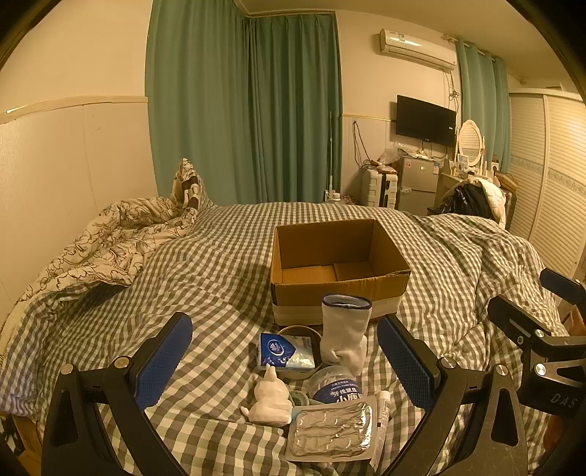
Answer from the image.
Prompt: depth from camera for the white sock at (344, 333)
Report lengths in cm. Roughly is fine. Don't use digits.
Response: Twenty-six centimetres.

Prompt: Which is farther out, the crumpled floral quilt at (110, 242) or the fridge at (418, 183)?
Response: The fridge.

Prompt: How far away from the viewer does the blue tissue pack at (286, 352) sit in cm? Roughly is fine. Don't use digits.
Response: Twenty-seven centimetres.

Prompt: Estimate the distance that separates the spot at (293, 395) and the foil blister pack at (332, 432). Report lengths in cm. Roughly is fine. Don't use digits.
Response: Eight centimetres.

Prompt: Between the fridge at (418, 183) and the white figurine at (269, 401), how far is it in cm? Roughly is fine. Don't use digits.
Response: Two hundred twelve centimetres.

Prompt: What depth would a depth sensor at the camera report for the small tube at (381, 414) in cm? Roughly is fine. Don't use digits.
Response: Eighteen centimetres.

